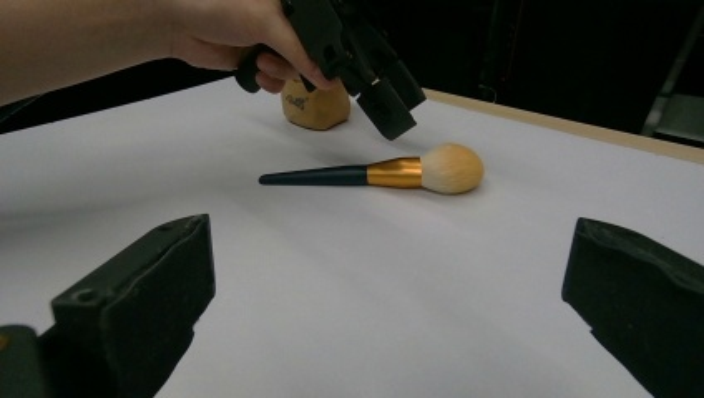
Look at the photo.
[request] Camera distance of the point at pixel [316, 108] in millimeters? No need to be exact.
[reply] 413 millimeters
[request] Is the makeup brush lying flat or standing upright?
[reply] Lying flat
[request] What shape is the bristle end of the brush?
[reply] It is rounded and fluffy, like a soft dome.
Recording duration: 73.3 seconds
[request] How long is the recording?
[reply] 73.3 seconds
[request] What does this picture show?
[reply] A hand holding a black device reaches over a white surface with a few items on it, seen from between two dark gripper jaws.
